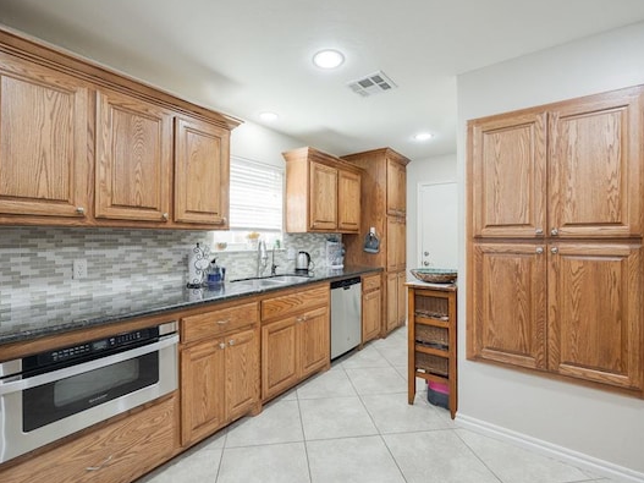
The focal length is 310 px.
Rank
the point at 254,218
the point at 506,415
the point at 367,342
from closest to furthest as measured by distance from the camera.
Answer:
the point at 506,415
the point at 254,218
the point at 367,342

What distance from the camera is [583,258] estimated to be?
1895 millimetres

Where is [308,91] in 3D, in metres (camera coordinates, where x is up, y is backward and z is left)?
(1.23, -2.57, 0.12)

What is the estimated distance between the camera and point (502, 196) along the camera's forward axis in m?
2.13

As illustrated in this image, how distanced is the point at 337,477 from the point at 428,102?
2.90 metres

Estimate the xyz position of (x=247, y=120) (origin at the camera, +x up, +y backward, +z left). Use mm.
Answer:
(1235, -3172, 770)

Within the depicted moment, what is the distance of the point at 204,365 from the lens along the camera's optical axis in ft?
6.35

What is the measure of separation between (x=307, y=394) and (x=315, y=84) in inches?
100

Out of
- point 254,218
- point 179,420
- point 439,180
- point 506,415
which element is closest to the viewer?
point 179,420

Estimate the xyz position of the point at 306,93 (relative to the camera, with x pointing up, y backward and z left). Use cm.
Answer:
(123, -261, 14)

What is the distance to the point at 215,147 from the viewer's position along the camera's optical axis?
2.39 m

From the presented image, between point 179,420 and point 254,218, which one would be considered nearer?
point 179,420

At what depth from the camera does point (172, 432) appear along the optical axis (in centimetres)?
176

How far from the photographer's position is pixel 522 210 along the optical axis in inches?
81.3

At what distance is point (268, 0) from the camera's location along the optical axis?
1582 mm

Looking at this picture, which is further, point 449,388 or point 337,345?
point 337,345

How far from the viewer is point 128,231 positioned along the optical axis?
2165 mm

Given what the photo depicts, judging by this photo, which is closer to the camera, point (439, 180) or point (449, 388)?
point (449, 388)

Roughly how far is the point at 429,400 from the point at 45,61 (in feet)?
10.8

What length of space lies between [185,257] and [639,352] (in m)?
2.95

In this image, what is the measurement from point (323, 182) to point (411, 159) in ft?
6.50

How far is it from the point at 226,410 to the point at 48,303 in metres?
1.25

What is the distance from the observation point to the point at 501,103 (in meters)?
2.17
